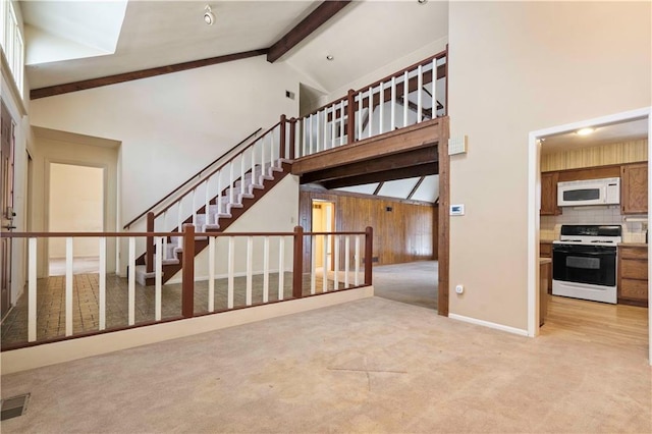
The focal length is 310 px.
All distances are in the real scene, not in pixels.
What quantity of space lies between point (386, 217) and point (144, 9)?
788cm

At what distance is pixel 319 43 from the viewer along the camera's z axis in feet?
23.2

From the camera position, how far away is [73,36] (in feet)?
13.7

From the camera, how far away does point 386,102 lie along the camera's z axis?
739cm

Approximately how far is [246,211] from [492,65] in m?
4.55

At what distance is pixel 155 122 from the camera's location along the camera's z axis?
19.8ft

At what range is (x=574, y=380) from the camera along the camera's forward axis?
221 centimetres

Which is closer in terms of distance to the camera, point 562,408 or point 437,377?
point 562,408

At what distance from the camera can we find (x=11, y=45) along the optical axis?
11.5 feet

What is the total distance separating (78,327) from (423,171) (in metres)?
5.50

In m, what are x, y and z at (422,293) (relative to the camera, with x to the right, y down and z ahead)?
(1.61, 1.28, 5.23)

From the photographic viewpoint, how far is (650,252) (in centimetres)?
253

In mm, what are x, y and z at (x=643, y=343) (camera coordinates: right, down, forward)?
(2977, 1190, 2941)

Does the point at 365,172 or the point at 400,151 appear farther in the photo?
the point at 365,172

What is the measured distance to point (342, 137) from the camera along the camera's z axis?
5898 millimetres

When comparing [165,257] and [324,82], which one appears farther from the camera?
[324,82]

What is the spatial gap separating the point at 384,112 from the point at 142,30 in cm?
548

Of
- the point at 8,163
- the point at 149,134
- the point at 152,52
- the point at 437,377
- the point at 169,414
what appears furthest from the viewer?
the point at 149,134

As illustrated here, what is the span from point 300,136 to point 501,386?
6832mm

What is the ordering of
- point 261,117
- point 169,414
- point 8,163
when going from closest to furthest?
point 169,414, point 8,163, point 261,117

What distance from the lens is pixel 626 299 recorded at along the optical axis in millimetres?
4535

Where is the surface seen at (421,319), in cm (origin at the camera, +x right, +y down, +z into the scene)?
(111, 120, 366)

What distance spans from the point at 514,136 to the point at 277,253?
4789 mm
